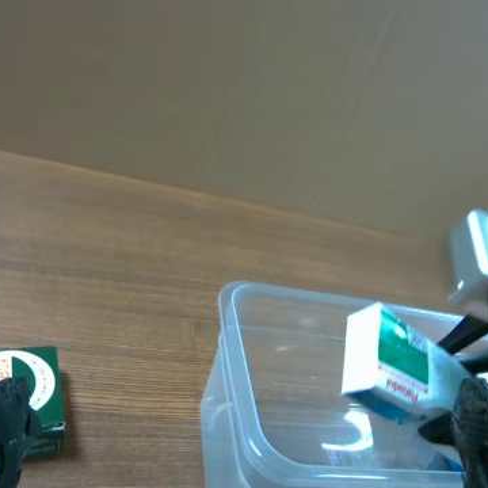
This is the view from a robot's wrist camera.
Sliding the green box seen at (29,363) straight sideways out of the frame, which way is the longer trip, right or left? Return JSON.
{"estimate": "right"}

Suppose two copies of the green-and-white Panadol box seen at (404,374) slid sideways at the same speed in opposite directions. Which way, right or left, is the one that exits the photo last going? Return JSON.
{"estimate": "left"}

Which vertical line of a 3x3 composition grid lies closer to the green-and-white Panadol box seen at (404,374): left or right? Return JSON.
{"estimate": "right"}

